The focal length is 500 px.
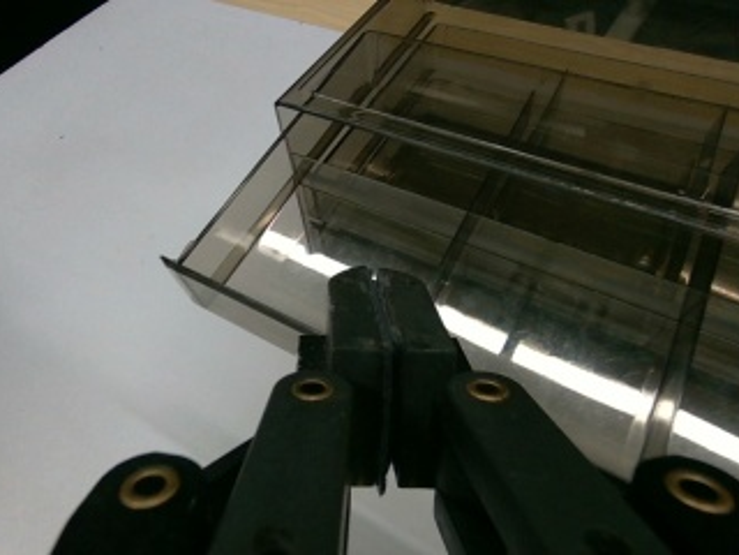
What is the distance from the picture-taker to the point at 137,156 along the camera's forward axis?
0.33 meters

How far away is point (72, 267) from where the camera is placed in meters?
0.28

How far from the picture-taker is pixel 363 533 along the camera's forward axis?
198mm

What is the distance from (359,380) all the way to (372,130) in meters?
0.12

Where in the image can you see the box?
(557,128)

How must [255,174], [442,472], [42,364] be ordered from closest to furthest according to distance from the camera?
[442,472], [255,174], [42,364]

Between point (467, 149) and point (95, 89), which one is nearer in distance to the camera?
point (467, 149)

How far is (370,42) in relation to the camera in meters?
0.22

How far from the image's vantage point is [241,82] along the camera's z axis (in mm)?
370

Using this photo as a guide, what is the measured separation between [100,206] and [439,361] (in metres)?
0.30

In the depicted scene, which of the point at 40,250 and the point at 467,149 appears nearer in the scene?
the point at 467,149

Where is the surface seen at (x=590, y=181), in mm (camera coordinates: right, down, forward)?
(66, -29, 155)

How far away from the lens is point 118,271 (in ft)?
0.91

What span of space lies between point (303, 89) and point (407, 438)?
0.15 m

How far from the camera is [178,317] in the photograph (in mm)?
257

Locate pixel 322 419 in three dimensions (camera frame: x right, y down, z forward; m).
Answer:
(-0.006, 0.018, 0.065)

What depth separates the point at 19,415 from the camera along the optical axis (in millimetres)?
230

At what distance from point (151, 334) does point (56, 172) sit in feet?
0.53
